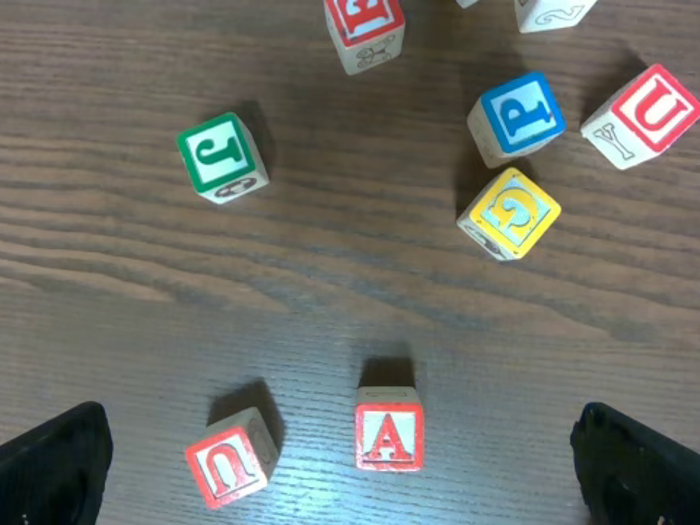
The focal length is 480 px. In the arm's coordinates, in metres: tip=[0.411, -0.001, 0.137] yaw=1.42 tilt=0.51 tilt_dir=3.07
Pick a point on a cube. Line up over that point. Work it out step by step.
Cube: at (388, 435)
Spot straight below the gripper: (346, 345)
Gap right in the image ≈ 0.020 m
Gap up in the image ≈ -0.035 m
Image right, in the arm's axes = (cos(yaw), sin(yaw)) = (cos(1.42), sin(1.42)) = (0.150, 0.989)
Image up, in the arm's axes = (-sin(yaw), cos(yaw)) = (-0.989, 0.150)
Move = gap right · image right + gap up · image up = 0.020 · (0.150, 0.989) + (-0.035) · (-0.989, 0.150) = (0.038, 0.015) m
New position = tip + move = (0.411, -0.001) + (0.038, 0.015) = (0.449, 0.014) m
Distance to move = √(0.038² + 0.015²) = 0.041 m
Already lined up (within 0.02 m)? 0.041 ≥ 0.02, so no
